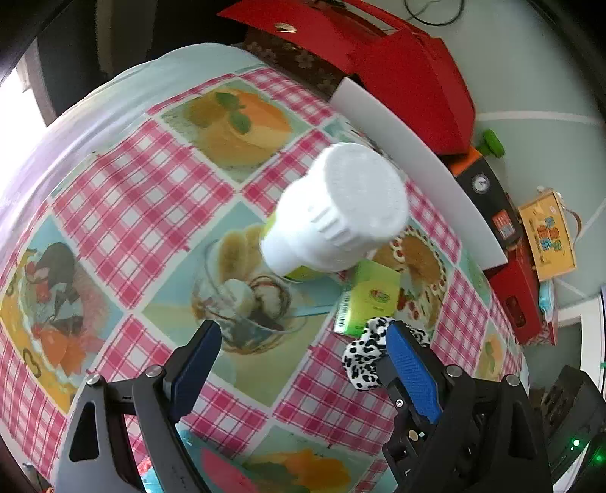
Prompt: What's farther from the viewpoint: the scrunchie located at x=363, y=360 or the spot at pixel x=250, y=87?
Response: the spot at pixel x=250, y=87

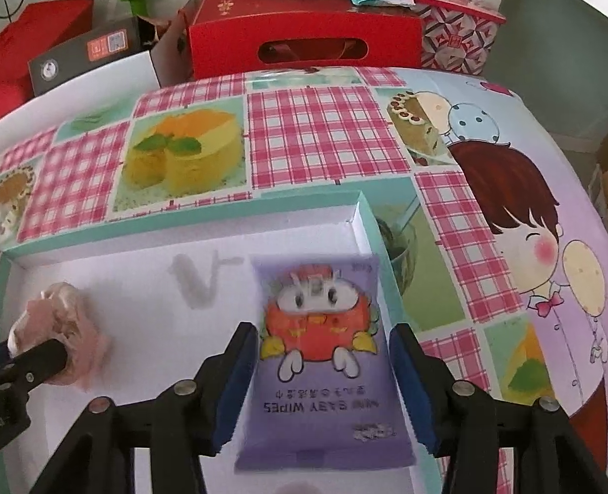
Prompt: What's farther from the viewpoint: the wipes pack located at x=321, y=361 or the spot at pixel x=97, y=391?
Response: the spot at pixel x=97, y=391

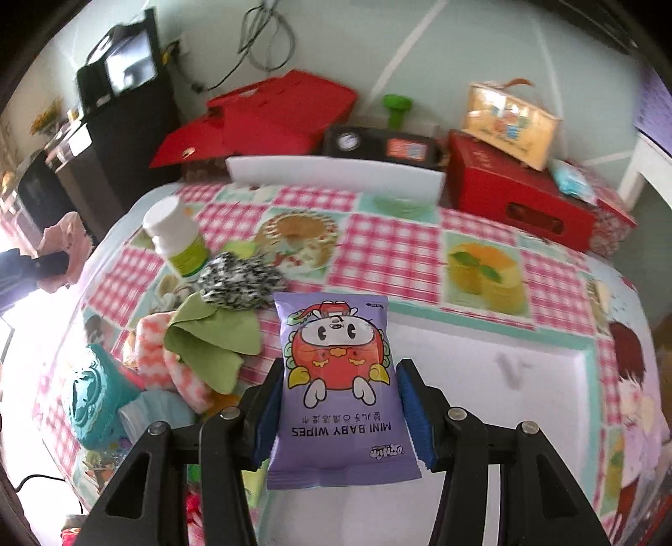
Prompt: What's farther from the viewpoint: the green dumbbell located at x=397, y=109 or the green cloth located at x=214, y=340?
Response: the green dumbbell

